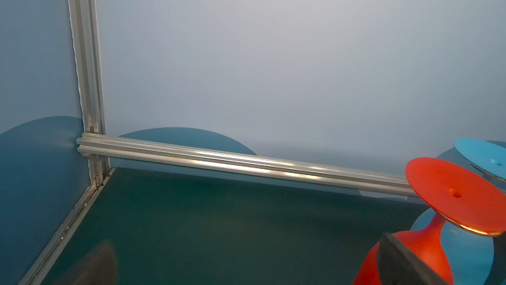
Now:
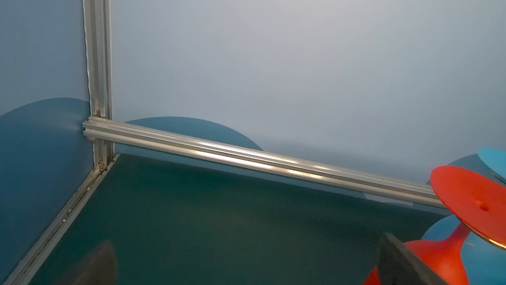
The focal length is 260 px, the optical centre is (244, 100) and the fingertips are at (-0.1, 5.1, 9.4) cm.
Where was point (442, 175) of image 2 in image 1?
[416, 167]
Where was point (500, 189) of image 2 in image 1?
[472, 176]
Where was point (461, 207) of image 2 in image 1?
[434, 196]
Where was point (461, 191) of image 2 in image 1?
[434, 181]
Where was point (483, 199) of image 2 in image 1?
[456, 187]
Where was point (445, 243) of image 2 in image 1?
[425, 231]
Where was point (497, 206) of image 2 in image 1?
[468, 192]
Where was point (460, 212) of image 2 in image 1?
[432, 201]
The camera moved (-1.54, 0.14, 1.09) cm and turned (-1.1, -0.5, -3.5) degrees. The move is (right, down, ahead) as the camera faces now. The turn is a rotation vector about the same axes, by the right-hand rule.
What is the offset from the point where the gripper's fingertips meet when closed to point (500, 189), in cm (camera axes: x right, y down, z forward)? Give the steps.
Same point in image 1: (472, 176)
Lens distortion: small
Corrected for the turn = (472, 176) rotated by (1.1, 0.5, 3.5) degrees = (470, 185)
Parallax in x = 470 − 500 = -30 px
Pixels from centre = 470 − 244 = 226 px
Depth = (focal length × move right − pixels from centre × move ahead) / parallax = (260 × (-1.54) − 226 × 1.09) / (-30) = (-400.4 − 246.34) / (-30) = -646.74 / (-30) = 21.6 cm
Right of the camera ≈ 21.3 cm
Down from the camera ≈ 6.7 cm
From the fingertips = (right, down, depth) − fingertips = (21.3, 6.7, 21.6) − (-0.1, 5.1, 9.4) = (21.4, 1.6, 12.2) cm
Is that point where the fingertips would close? no
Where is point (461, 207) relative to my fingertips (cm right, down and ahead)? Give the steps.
Same point in image 1: (434, 196)
Lens distortion: small
Corrected for the turn = (434, 196) rotated by (1.1, 0.5, 3.5) degrees = (430, 202)
Parallax in x = 430 − 461 = -31 px
Pixels from centre = 430 − 244 = 186 px
Depth = (focal length × move right − pixels from centre × move ahead) / parallax = (260 × (-1.54) − 186 × 1.09) / (-31) = (-400.4 − 202.74) / (-31) = -603.14 / (-31) = 19.5 cm
Right of the camera ≈ 16.3 cm
Down from the camera ≈ 7.4 cm
From the fingertips = (right, down, depth) − fingertips = (16.3, 7.4, 19.5) − (-0.1, 5.1, 9.4) = (16.4, 2.3, 10.1) cm
Is that point where the fingertips would close? no
